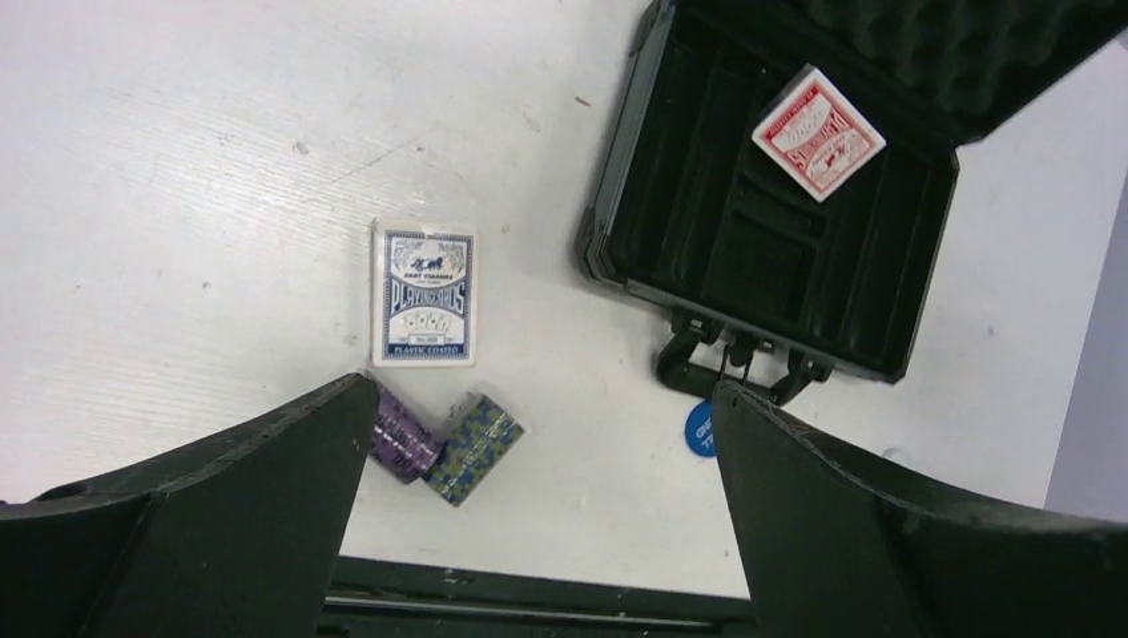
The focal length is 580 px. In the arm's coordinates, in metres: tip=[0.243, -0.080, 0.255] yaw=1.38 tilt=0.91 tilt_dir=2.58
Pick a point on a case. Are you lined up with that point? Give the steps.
Case: pixel (785, 271)
Spot straight below the gripper: (404, 332)
Error right in the picture ~ 0.315 m
Error up in the picture ~ 0.044 m
Picture right, in the arm's axes = (cos(yaw), sin(yaw)) = (cos(1.38), sin(1.38)) = (0.190, 0.982)
Picture up, in the arm's axes = (-sin(yaw), cos(yaw)) = (-0.982, 0.190)
Move = error right * picture right + error up * picture up = 0.315 * (0.190, 0.982) + 0.044 * (-0.982, 0.190) = (0.017, 0.318) m
New position = tip + move = (0.243, -0.080) + (0.017, 0.318) = (0.260, 0.238) m
Distance to move = sqrt(0.017**2 + 0.318**2) = 0.318 m
Lined up (within 0.02 m)? 0.318 >= 0.02, so no
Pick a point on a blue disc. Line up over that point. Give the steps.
Blue disc: pixel (699, 424)
Spot straight below the gripper: (404, 332)
Error right in the picture ~ 0.237 m
Error up in the picture ~ -0.083 m
Picture right, in the arm's axes = (cos(yaw), sin(yaw)) = (cos(1.38), sin(1.38)) = (0.190, 0.982)
Picture up, in the arm's axes = (-sin(yaw), cos(yaw)) = (-0.982, 0.190)
Move = error right * picture right + error up * picture up = 0.237 * (0.190, 0.982) + (-0.083) * (-0.982, 0.190) = (0.127, 0.217) m
New position = tip + move = (0.243, -0.080) + (0.127, 0.217) = (0.370, 0.137) m
Distance to move = sqrt(0.127**2 + 0.217**2) = 0.251 m
Lined up already (within 0.02 m)? 0.251 >= 0.02, so no
